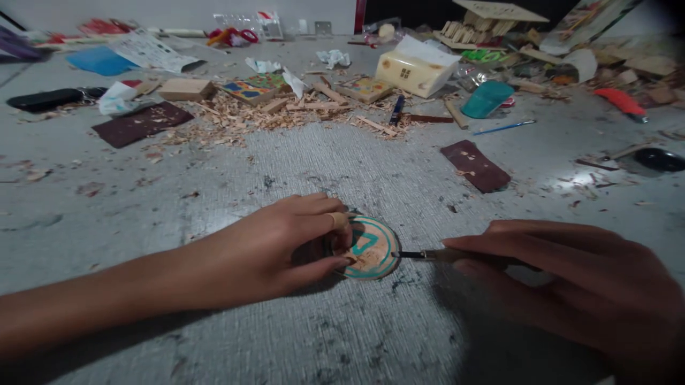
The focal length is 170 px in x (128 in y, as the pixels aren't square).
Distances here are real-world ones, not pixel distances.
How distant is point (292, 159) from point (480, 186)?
27.5 centimetres

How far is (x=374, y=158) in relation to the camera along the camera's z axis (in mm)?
267

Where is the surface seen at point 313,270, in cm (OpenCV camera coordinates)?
(-2.9, 8.3, 13.5)

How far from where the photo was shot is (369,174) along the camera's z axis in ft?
0.82

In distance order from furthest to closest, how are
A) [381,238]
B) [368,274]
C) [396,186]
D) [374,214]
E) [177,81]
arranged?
[177,81]
[396,186]
[374,214]
[381,238]
[368,274]

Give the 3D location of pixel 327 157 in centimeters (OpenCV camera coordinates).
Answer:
(-3.5, -6.5, 26.1)

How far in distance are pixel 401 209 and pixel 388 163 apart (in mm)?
96

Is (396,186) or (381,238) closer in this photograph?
(381,238)

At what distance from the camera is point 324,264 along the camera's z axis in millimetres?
142

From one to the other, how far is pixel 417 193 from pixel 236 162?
0.26 m

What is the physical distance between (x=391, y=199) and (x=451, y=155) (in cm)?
15.1

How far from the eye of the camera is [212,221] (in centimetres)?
19.6

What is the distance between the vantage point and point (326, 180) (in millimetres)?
238

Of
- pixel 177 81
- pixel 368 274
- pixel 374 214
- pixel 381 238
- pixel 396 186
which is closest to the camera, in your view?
pixel 368 274

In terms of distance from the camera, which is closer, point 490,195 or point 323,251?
point 323,251

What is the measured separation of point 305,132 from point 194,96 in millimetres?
218

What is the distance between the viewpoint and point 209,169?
0.24m

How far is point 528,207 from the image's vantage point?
0.24m

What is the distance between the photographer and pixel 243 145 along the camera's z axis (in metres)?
0.26

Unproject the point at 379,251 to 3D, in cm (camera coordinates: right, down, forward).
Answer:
(2.9, 8.3, 17.7)

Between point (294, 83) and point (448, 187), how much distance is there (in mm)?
363

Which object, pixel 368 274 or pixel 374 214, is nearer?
pixel 368 274

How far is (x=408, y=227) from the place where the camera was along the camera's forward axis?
0.21 metres
